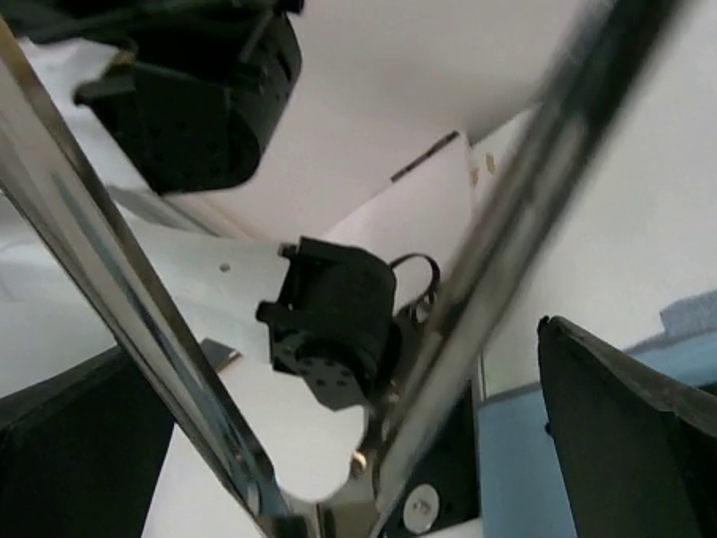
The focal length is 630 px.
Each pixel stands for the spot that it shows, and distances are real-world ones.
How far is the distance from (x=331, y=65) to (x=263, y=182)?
174 mm

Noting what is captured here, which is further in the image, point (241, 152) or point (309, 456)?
point (309, 456)

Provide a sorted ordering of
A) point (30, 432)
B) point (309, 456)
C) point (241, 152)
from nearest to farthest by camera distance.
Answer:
point (30, 432), point (241, 152), point (309, 456)

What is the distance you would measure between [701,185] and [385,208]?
35.3 cm

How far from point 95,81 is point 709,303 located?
319 mm

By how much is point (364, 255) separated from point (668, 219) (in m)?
0.192

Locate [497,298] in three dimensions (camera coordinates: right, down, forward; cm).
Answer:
(2.5, 0.5, 11.0)

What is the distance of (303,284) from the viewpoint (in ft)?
1.239

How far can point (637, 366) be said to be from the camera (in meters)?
0.108

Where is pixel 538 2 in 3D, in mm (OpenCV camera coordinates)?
(159, -235, 536)

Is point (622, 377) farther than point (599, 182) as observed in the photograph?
No

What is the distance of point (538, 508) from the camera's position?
1.115ft

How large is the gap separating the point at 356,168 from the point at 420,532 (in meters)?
0.410

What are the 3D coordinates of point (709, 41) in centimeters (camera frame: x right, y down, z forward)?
(26.0, -16.8, 44.5)

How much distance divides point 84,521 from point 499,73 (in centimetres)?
56.9

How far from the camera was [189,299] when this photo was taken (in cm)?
38.0

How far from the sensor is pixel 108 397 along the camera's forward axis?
0.355 ft

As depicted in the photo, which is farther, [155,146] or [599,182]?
[599,182]

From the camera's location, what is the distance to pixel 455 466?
0.398 m

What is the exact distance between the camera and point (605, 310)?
1.246ft

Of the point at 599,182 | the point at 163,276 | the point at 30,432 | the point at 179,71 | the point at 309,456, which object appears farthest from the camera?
the point at 309,456

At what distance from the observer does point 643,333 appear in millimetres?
351

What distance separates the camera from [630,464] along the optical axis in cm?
9.3
